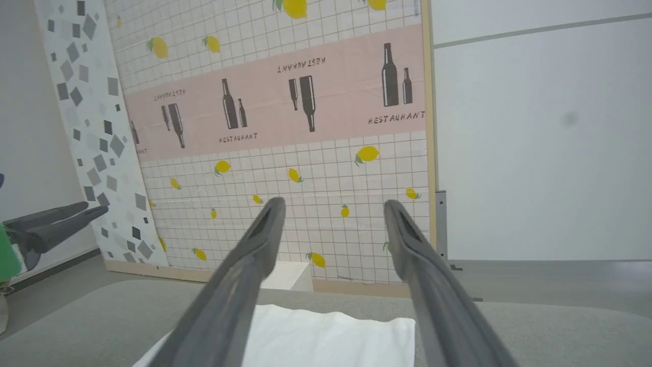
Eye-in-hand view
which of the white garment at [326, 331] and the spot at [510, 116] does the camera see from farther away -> the spot at [510, 116]
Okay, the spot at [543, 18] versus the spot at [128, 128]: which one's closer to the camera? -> the spot at [543, 18]
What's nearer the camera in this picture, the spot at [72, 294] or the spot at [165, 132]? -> the spot at [165, 132]
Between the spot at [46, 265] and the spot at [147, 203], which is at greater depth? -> the spot at [46, 265]
